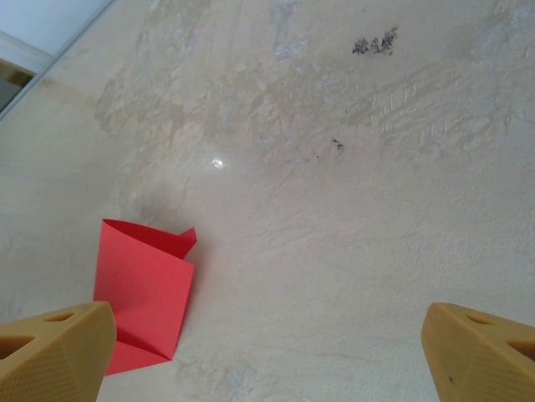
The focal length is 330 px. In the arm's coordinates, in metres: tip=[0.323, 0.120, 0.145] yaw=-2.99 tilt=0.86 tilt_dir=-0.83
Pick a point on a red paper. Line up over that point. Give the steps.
Red paper: pixel (144, 275)
Spot straight below the gripper: (386, 293)
Gap right in the image ≈ -0.192 m
Gap up in the image ≈ 0.009 m
Image right, in the arm's axes = (cos(yaw), sin(yaw)) = (cos(-2.99), sin(-2.99)) = (-0.989, -0.151)
Image up, in the arm's axes = (-sin(yaw), cos(yaw)) = (0.151, -0.989)
Move = gap right * image right + gap up * image up = -0.192 * (-0.989, -0.151) + 0.009 * (0.151, -0.989) = (0.191, 0.020) m
New position = tip + move = (0.323, 0.120) + (0.191, 0.020) = (0.514, 0.140) m
Distance to move = sqrt(0.191^2 + 0.020^2) = 0.192 m
Lined up already (within 0.02 m)? 0.192 >= 0.02, so no
